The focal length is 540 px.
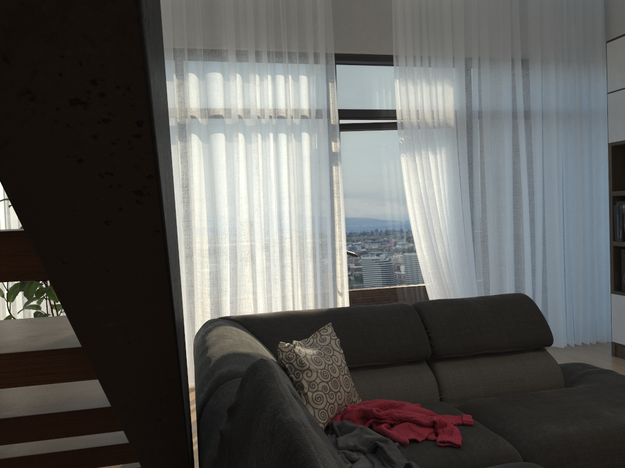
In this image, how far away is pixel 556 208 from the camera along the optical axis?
14.8ft

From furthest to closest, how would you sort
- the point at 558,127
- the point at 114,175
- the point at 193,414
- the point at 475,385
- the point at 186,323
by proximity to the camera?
the point at 558,127 → the point at 186,323 → the point at 193,414 → the point at 475,385 → the point at 114,175

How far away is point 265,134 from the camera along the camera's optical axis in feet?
13.1

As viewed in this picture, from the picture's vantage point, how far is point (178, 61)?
3.82 metres

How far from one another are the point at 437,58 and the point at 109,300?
419 centimetres

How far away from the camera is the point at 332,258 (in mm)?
4239

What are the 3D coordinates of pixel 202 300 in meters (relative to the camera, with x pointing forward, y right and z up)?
(3.95, -0.80, -0.48)

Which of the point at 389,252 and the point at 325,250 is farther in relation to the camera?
the point at 389,252

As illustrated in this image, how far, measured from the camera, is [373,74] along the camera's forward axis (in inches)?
176

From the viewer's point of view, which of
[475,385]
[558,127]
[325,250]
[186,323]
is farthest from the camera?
[558,127]

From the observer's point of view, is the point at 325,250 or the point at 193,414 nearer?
the point at 193,414

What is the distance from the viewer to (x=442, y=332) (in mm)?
2550

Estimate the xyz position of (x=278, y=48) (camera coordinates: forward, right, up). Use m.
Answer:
(4.10, -0.26, 1.41)

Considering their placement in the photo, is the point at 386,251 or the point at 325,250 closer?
the point at 325,250

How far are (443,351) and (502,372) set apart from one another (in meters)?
0.30

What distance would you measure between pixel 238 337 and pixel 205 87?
8.01 ft

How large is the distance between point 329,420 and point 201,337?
0.64m

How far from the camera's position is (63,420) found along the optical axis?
40.0 inches

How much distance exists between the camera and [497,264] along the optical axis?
4.49m

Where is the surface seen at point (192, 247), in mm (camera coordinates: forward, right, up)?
(3889, -862, -94)

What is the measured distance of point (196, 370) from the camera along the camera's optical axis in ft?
6.50

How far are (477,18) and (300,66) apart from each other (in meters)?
1.47

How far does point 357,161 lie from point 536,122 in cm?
151
